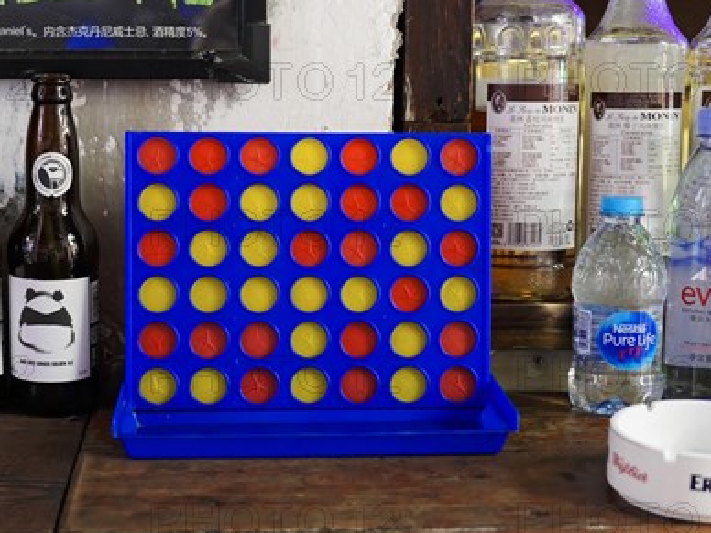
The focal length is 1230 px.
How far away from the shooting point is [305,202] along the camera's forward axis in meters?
1.15

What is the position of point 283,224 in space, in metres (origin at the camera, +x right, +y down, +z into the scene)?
(-0.07, -0.04, 1.14)

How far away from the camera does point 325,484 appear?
102 centimetres

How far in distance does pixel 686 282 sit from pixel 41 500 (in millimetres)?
653

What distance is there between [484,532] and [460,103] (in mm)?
522

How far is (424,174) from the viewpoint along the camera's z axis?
1.15 metres

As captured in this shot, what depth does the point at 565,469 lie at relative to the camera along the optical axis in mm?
1068

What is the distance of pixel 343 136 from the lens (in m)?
1.15

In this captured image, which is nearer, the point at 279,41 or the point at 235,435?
the point at 235,435

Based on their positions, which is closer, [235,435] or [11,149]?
[235,435]

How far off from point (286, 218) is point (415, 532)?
1.15 feet

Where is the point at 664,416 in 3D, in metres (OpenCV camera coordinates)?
(0.26, 0.13, 1.06)

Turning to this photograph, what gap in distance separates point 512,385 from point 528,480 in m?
0.32

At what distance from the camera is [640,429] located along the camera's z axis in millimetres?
1038

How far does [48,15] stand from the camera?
1.25m

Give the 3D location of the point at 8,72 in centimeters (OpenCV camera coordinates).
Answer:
(-35, -20, 125)

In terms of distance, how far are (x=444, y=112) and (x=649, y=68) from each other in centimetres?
22

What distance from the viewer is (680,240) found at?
125 centimetres

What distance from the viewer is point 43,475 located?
3.42 feet

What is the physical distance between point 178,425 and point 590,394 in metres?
0.42
